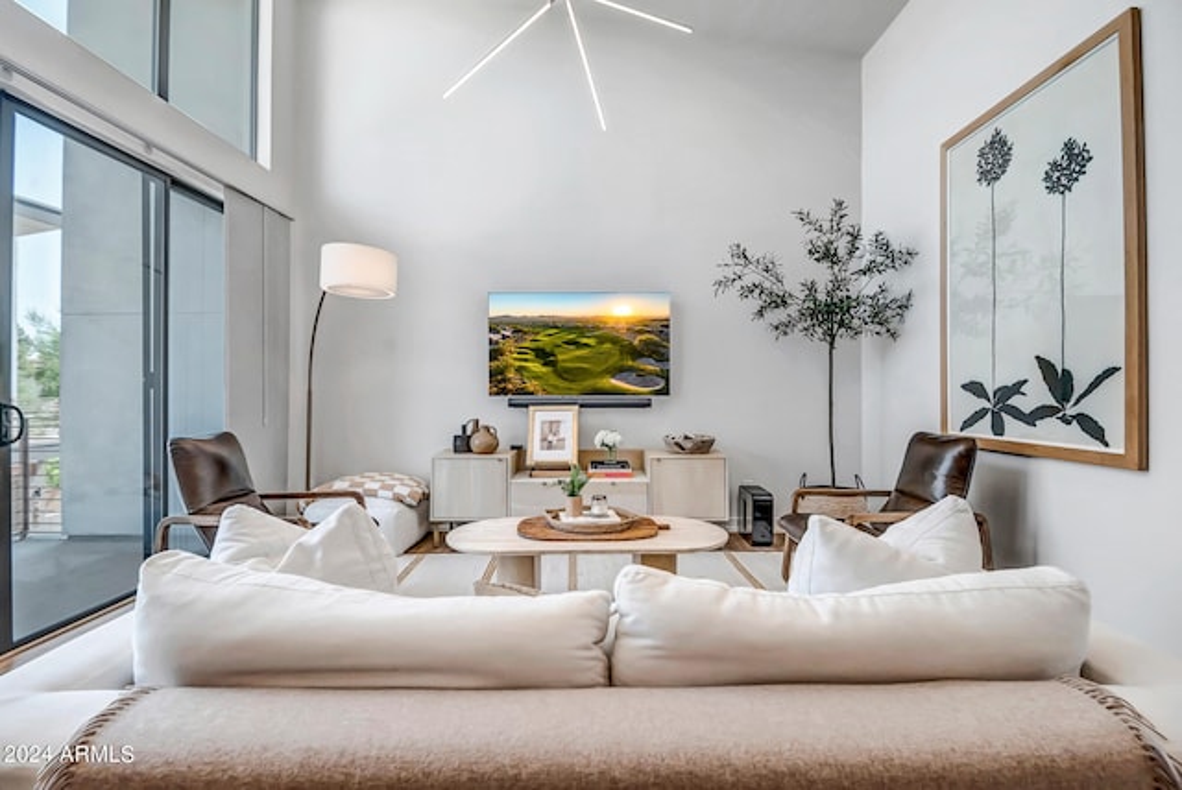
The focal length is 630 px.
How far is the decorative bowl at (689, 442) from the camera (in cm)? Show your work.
Edge pixels: (663, 440), (715, 442)
Physical span ≈ 35.6 cm
Apparent span = sqrt((715 - 663)^2 + (442 - 440)^2) = 52 px
Distance from the camera = focal length * physical span / apparent span = 630 * 35.6 / 52 = 431.3 cm
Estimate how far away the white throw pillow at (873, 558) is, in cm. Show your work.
Edge pixels: (807, 525), (946, 572)
Physical span ≈ 26.8 cm
Apparent span = sqrt((946 - 807)^2 + (572 - 525)^2) = 147 px
Distance from the camera = focal length * physical span / apparent span = 630 * 26.8 / 147 = 114.9 cm
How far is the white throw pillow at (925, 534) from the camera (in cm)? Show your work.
Edge pixels: (880, 536), (981, 536)
Physical span ≈ 20.8 cm
Apparent span = 981 - 880 = 101 px
Distance from the camera = focal length * physical span / apparent span = 630 * 20.8 / 101 = 129.7 cm
